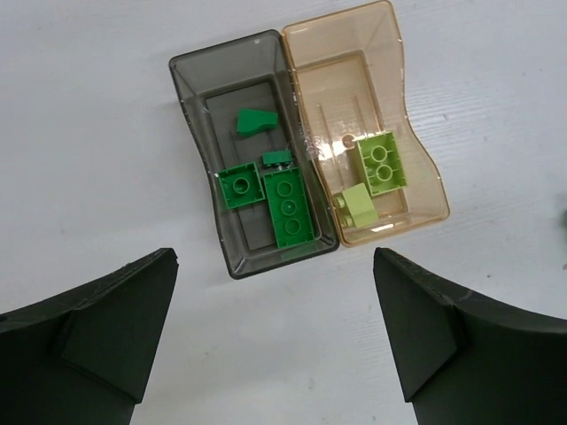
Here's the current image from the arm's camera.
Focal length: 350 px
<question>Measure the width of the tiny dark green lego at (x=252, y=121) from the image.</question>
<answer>1.8 centimetres</answer>
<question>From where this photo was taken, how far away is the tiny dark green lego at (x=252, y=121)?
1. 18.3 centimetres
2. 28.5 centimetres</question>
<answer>2</answer>
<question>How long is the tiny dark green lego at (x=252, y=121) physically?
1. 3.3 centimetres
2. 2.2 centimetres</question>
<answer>1</answer>
